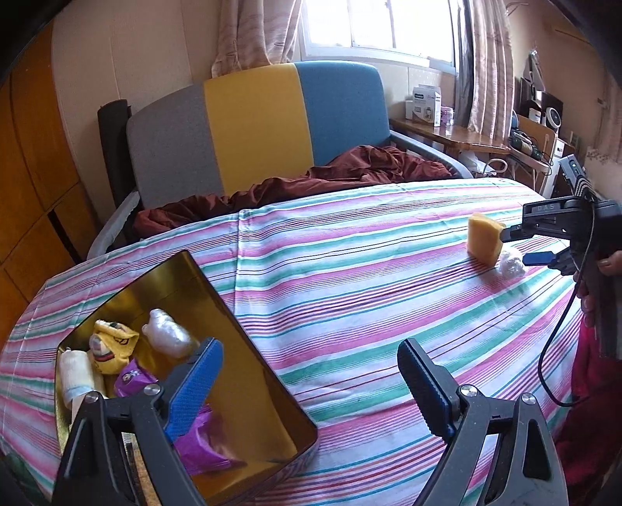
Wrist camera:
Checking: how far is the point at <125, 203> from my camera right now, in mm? 708 millimetres
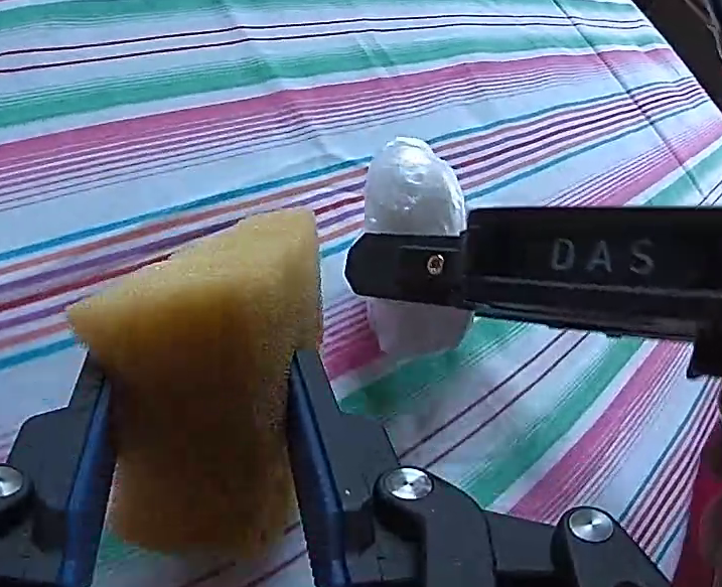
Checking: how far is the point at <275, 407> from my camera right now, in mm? 118 millimetres
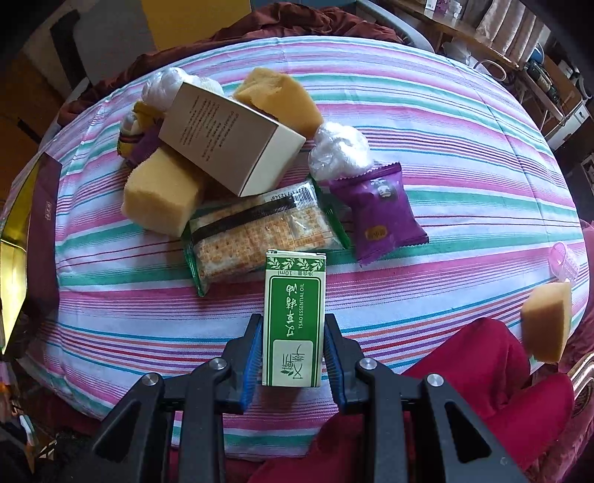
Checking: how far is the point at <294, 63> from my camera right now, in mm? 240 millimetres
